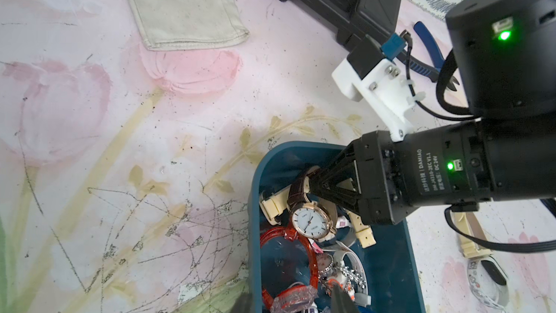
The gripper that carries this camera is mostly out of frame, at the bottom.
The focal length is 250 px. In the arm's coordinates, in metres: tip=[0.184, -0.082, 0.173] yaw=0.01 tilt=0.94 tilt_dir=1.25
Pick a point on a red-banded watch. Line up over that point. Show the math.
Red-banded watch: pixel (289, 302)
Where the gripper would land: (221, 290)
Offset right in the picture: about 0.049 m
Offset up in the picture: about -0.007 m
Picture right, in the arm's axes = (cos(yaw), sin(yaw)) = (cos(0.01), sin(0.01)) = (1.000, 0.010)
Picture up, in the arm's axes = (-sin(yaw), cos(yaw)) = (-0.010, 1.000)
Move = offset right * picture right + offset up * picture up = 0.049 * (1.000, 0.010) + (-0.007) * (-0.010, 1.000) = (0.049, -0.007) m
New position = tip + move = (0.184, -0.082) + (0.049, -0.007) = (0.233, -0.089) m
Length of the move = sqrt(0.049^2 + (-0.007)^2) = 0.049 m
Already lined up (within 0.02 m)? 0.049 >= 0.02, so no
